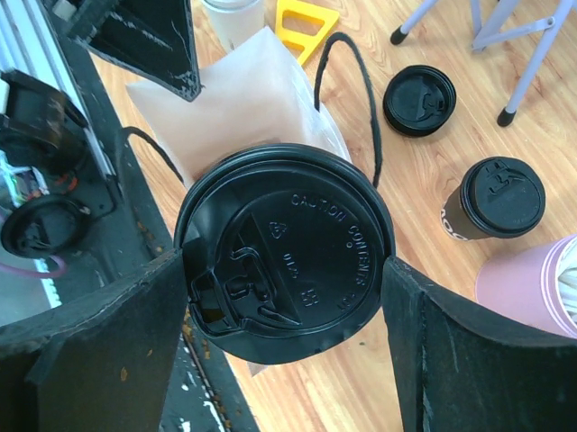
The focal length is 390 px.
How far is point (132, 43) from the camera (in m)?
0.218
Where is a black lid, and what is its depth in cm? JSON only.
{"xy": [283, 238], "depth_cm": 13.9}
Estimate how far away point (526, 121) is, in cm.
55.6
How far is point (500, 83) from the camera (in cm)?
57.1
